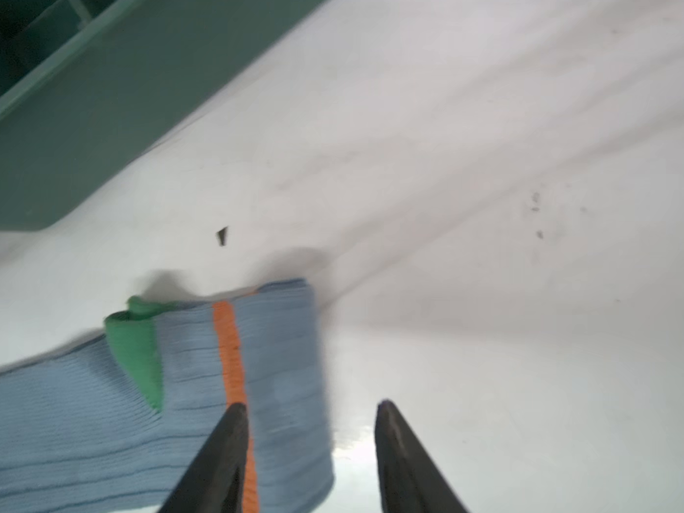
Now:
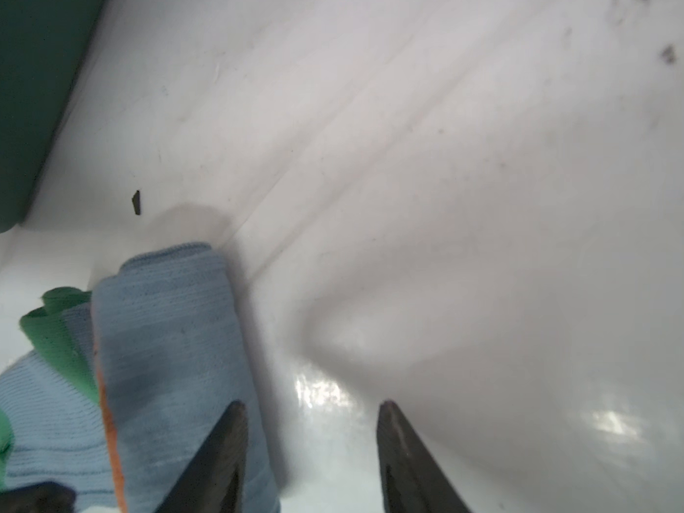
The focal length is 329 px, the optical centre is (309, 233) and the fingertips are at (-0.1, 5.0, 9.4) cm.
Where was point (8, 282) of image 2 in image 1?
out of view
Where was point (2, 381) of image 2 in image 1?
out of view
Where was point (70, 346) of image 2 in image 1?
[153, 348]
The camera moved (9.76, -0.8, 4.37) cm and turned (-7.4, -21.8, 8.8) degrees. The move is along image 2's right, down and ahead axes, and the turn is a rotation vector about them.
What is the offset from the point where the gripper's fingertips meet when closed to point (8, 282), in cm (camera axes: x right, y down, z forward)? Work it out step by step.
Same point in image 1: out of view, so can't triangulate
Depth ≈ 20.5 cm
Right of the camera ≈ -18.8 cm
Down from the camera ≈ 2.9 cm
From the fingertips = (right, down, depth) − fingertips = (-18.8, 2.9, 20.5) − (-0.1, 5.0, 9.4) = (-18.7, -2.1, 11.1) cm
Between the fingers? no
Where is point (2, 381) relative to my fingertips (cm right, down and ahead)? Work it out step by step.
Same point in image 1: out of view, so can't triangulate
Depth ≈ 19.2 cm
Right of the camera ≈ -18.0 cm
Down from the camera ≈ 8.1 cm
From the fingertips = (right, down, depth) − fingertips = (-18.0, 8.1, 19.2) − (-0.1, 5.0, 9.4) = (-17.9, 3.1, 9.8) cm
Between the fingers? no
